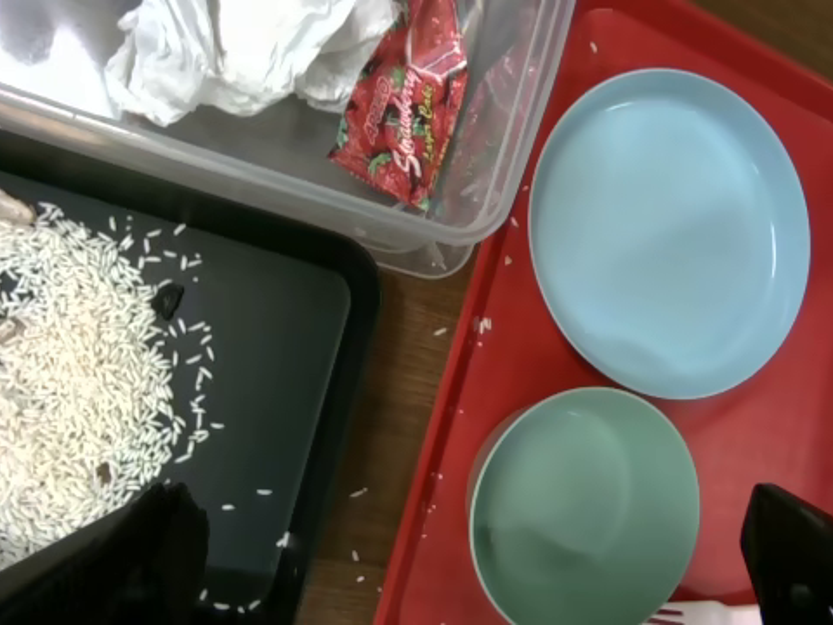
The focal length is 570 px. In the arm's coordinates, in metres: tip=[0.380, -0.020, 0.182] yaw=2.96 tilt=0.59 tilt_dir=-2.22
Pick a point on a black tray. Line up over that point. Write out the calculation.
Black tray: pixel (287, 294)
Going straight down, the gripper lands at: (361, 407)
Offset right in the image ≈ -0.037 m
Offset up in the image ≈ 0.054 m
Image right, in the arm's axes = (cos(yaw), sin(yaw)) = (cos(2.96), sin(2.96)) = (-0.984, 0.181)
Image up, in the arm's axes = (-sin(yaw), cos(yaw)) = (-0.181, -0.984)
Move = offset right × image right + offset up × image up = -0.037 × (-0.984, 0.181) + 0.054 × (-0.181, -0.984) = (0.027, -0.060) m
Goal = tip + move = (0.380, -0.020) + (0.027, -0.060) = (0.407, -0.080) m
Length of the move = √(0.027² + (-0.060)²) = 0.066 m
Lined up before the move (within 0.02 m)? 0.066 ≥ 0.02, so no
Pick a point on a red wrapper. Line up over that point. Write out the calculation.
Red wrapper: pixel (406, 98)
Going straight down, the gripper lands at: (361, 407)
Offset right in the image ≈ 0.016 m
Offset up in the image ≈ 0.150 m
Image right, in the arm's axes = (cos(yaw), sin(yaw)) = (cos(2.96), sin(2.96)) = (-0.984, 0.181)
Image up, in the arm's axes = (-sin(yaw), cos(yaw)) = (-0.181, -0.984)
Move = offset right × image right + offset up × image up = 0.016 × (-0.984, 0.181) + 0.150 × (-0.181, -0.984) = (-0.043, -0.145) m
Goal = tip + move = (0.380, -0.020) + (-0.043, -0.145) = (0.337, -0.165) m
Length of the move = √((-0.043)² + (-0.145)²) = 0.151 m
Lined up before the move (within 0.02 m)? 0.151 ≥ 0.02, so no
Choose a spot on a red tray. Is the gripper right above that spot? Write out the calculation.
Red tray: pixel (795, 431)
Going straight down, the gripper lands at: (361, 407)
Offset right in the image ≈ 0.271 m
Offset up in the image ≈ -0.021 m
Image right, in the arm's axes = (cos(yaw), sin(yaw)) = (cos(2.96), sin(2.96)) = (-0.984, 0.181)
Image up, in the arm's axes = (-sin(yaw), cos(yaw)) = (-0.181, -0.984)
Move = offset right × image right + offset up × image up = 0.271 × (-0.984, 0.181) + (-0.021) × (-0.181, -0.984) = (-0.263, 0.070) m
Goal = tip + move = (0.380, -0.020) + (-0.263, 0.070) = (0.117, 0.050) m
Length of the move = √((-0.263)² + 0.070²) = 0.272 m
Lined up (within 0.02 m)? 0.272 ≥ 0.02, so no
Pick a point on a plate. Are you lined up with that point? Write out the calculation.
Plate: pixel (669, 233)
Going straight down, the gripper lands at: (361, 407)
Offset right in the image ≈ 0.175 m
Offset up in the image ≈ 0.098 m
Image right, in the arm's axes = (cos(yaw), sin(yaw)) = (cos(2.96), sin(2.96)) = (-0.984, 0.181)
Image up, in the arm's axes = (-sin(yaw), cos(yaw)) = (-0.181, -0.984)
Move = offset right × image right + offset up × image up = 0.175 × (-0.984, 0.181) + 0.098 × (-0.181, -0.984) = (-0.190, -0.065) m
Goal = tip + move = (0.380, -0.020) + (-0.190, -0.065) = (0.190, -0.085) m
Length of the move = √((-0.190)² + (-0.065)²) = 0.201 m
Lined up (within 0.02 m)? 0.201 ≥ 0.02, so no
